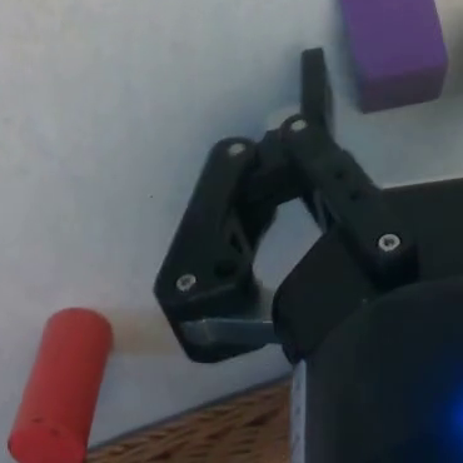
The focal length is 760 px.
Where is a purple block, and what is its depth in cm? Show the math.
Position in the image: (391, 15)
Edge pixels: (348, 36), (438, 19)
Size in pixels = sqrt((438 - 348)^2 + (36 - 19)^2) = 92 px
True size: about 2.8 cm
Distance = focal length * true size / size in pixels = 760 * 2.8 / 92 = 23.1 cm
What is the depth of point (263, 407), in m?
0.345
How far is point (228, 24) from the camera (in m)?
0.260
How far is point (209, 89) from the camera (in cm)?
27.3
